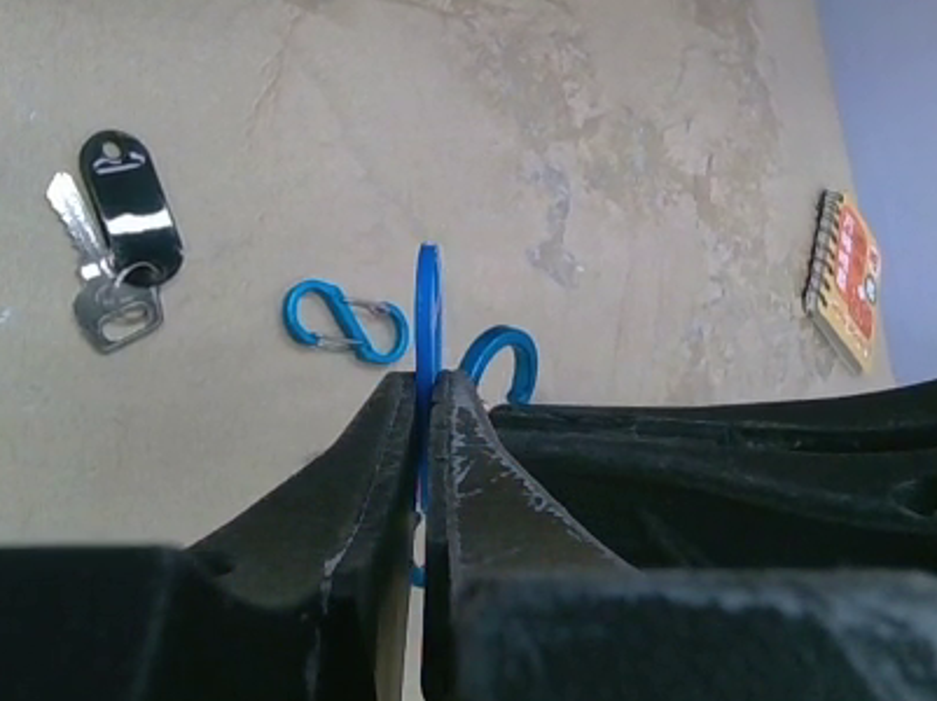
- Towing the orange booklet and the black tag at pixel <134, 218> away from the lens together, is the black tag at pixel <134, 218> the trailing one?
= yes
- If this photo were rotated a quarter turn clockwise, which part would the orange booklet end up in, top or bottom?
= bottom
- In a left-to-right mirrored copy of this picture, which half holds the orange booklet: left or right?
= left
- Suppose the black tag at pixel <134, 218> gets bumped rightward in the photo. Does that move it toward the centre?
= yes
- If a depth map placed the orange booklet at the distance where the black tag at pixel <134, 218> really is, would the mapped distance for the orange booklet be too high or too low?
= too low
